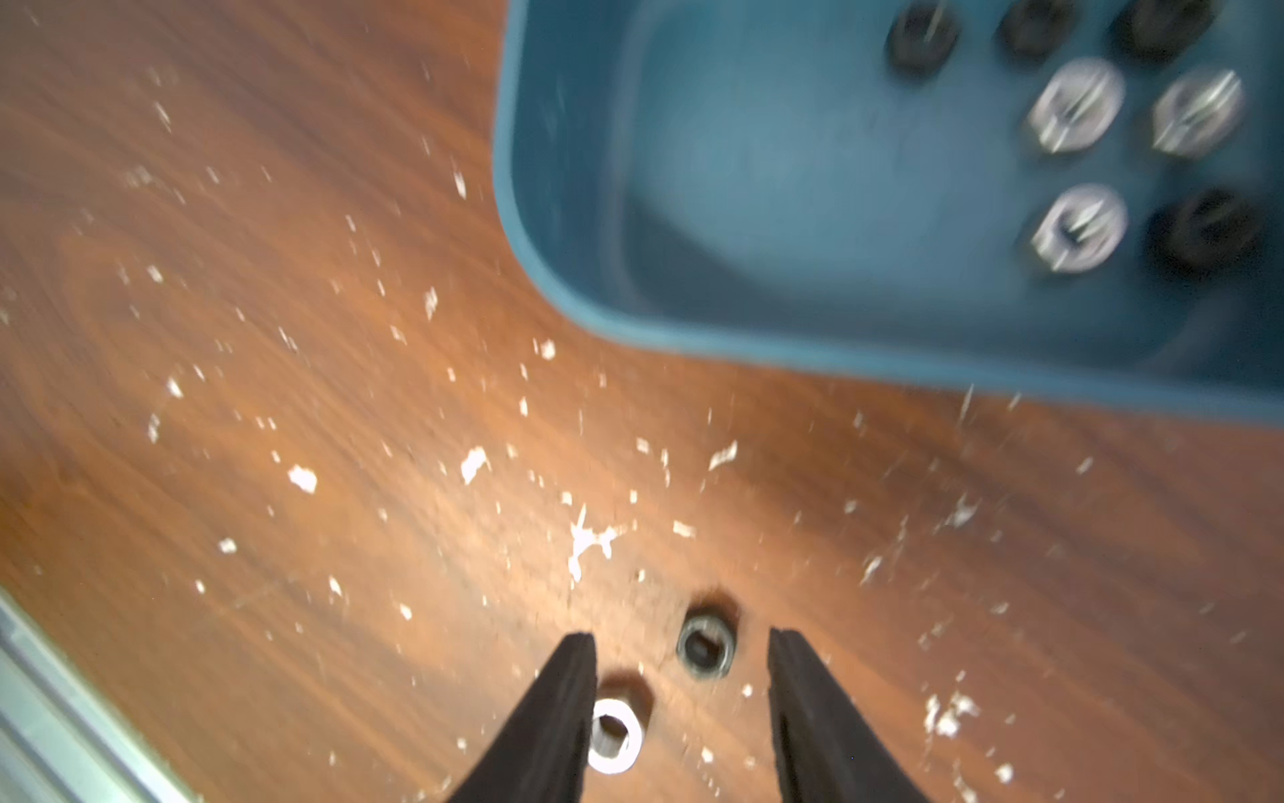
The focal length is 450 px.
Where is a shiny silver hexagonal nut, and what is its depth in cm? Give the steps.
Pixel: (1081, 102)
Edge pixels: (1046, 86), (1108, 127)
Span in the image = √((1108 - 1046)² + (127 - 86)²) = 74 px
Real span ≈ 2.5 cm
Depth = focal length × real span / span in the image = 450 × 2.5 / 74 = 15.2 cm
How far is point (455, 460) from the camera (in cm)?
19.5
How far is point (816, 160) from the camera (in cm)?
17.8
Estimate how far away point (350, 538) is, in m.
0.201
